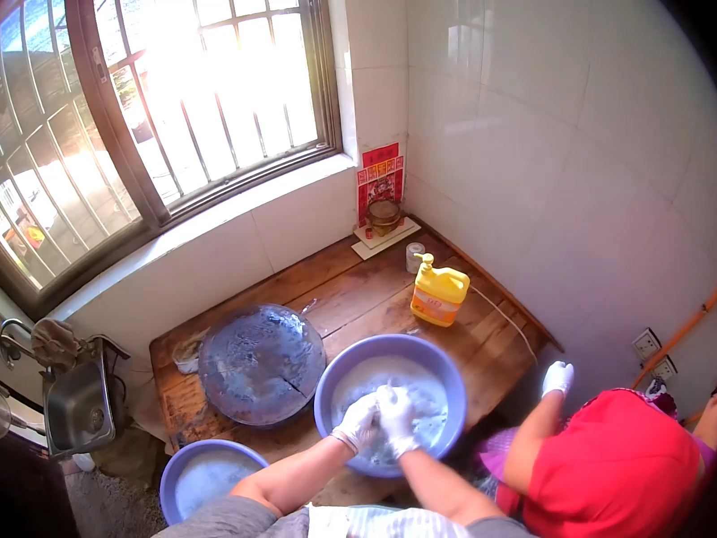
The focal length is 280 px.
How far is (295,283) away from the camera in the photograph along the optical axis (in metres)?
0.979

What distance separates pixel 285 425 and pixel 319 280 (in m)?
0.519

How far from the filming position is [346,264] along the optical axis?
3.401 feet

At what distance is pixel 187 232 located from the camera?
0.732 meters

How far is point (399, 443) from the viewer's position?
1.416 feet

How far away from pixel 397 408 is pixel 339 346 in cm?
36.7

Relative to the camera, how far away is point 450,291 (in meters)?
0.703

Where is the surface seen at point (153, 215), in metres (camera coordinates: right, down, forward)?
(-0.649, -0.173, 0.692)

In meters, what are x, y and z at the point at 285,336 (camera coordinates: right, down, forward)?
(-0.209, 0.196, 0.765)

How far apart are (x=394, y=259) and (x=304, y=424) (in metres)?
0.666

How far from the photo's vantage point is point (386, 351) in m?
0.664

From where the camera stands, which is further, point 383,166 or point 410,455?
point 383,166

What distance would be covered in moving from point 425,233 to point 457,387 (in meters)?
0.692

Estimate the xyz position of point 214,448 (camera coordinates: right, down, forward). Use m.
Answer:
(-0.325, 0.418, 0.473)

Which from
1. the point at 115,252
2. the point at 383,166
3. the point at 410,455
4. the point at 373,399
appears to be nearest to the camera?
the point at 410,455

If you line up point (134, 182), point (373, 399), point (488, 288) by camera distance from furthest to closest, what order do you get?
point (488, 288), point (134, 182), point (373, 399)

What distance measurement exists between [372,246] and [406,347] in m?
0.514

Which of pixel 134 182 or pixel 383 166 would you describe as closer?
pixel 134 182

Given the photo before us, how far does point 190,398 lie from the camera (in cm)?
68.7

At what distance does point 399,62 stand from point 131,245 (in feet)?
3.508

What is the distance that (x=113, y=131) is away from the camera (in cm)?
44.3

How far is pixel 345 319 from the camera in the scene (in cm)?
86.8

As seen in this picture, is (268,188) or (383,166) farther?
(383,166)
